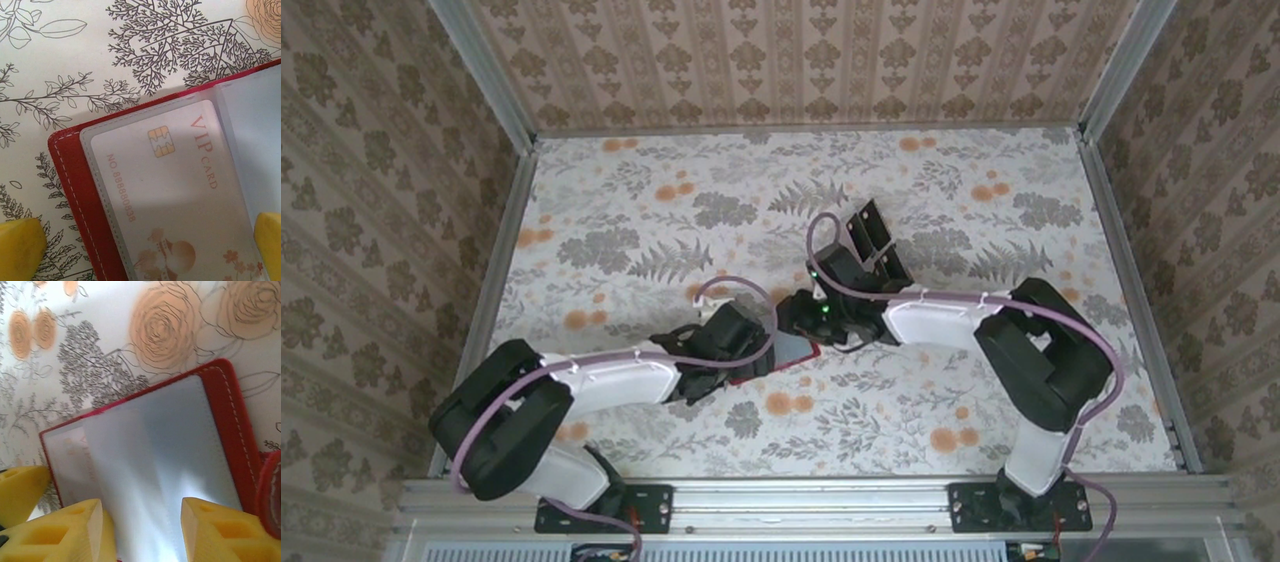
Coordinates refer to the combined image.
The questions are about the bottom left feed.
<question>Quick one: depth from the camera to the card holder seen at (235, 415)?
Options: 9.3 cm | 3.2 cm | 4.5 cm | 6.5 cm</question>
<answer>9.3 cm</answer>
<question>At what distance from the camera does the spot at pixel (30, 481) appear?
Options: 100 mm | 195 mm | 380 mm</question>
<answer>195 mm</answer>
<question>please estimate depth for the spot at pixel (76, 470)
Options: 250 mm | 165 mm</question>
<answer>165 mm</answer>
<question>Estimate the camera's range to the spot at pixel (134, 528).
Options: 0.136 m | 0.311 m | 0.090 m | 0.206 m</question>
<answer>0.136 m</answer>
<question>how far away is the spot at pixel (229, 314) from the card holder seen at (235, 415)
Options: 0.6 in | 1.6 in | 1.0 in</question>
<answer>1.6 in</answer>
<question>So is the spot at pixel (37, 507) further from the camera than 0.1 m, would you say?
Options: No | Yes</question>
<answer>Yes</answer>
